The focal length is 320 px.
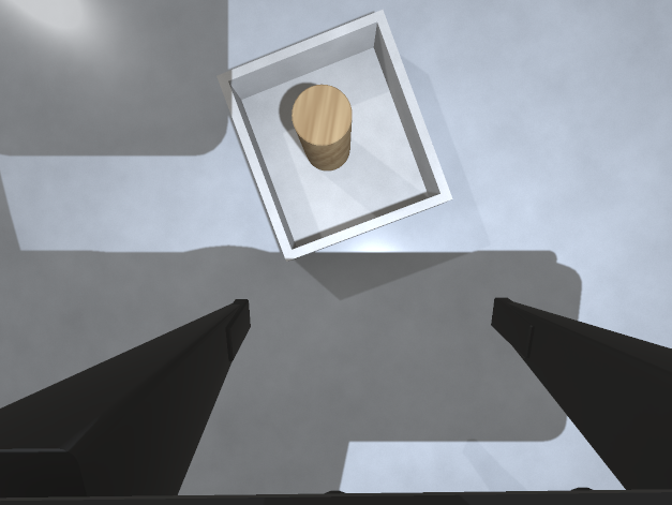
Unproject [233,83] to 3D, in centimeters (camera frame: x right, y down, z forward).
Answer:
(-7.1, -11.8, 22.3)

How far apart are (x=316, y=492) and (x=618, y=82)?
0.39 m

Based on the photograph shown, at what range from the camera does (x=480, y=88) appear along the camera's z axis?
0.24 m

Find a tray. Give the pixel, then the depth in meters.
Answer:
(378, 138), 0.244 meters

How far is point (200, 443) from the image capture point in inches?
10.04

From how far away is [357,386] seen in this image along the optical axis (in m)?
0.25

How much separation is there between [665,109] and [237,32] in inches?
13.01

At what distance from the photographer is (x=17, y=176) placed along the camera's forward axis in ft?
0.84

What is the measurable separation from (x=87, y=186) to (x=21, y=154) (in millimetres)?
59

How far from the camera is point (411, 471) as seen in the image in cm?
25.1

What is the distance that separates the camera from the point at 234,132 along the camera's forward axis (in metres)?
0.25

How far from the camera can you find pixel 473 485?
0.25 m

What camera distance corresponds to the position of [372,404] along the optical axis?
9.87 inches

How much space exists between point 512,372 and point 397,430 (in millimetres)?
101

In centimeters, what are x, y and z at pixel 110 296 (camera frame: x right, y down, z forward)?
(-18.0, 3.5, 25.5)

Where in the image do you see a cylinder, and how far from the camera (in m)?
(324, 125), 0.182 m
